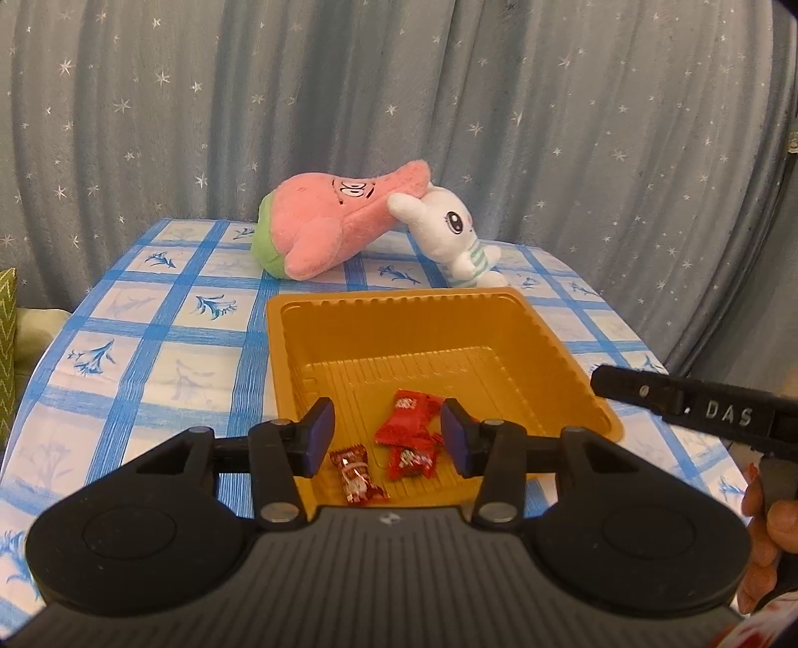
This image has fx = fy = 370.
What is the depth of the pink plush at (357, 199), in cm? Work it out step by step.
Physical size ≈ 24.7 cm
Edges: (252, 252), (427, 164)
Size in pixels = √((427 − 252)² + (252 − 164)²) = 196 px
Distance from the camera = focal length × physical size / size in pixels = 370 × 24.7 / 196 = 46.6 cm
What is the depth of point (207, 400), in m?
0.298
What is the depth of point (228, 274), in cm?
46.5
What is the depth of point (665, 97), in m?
0.625
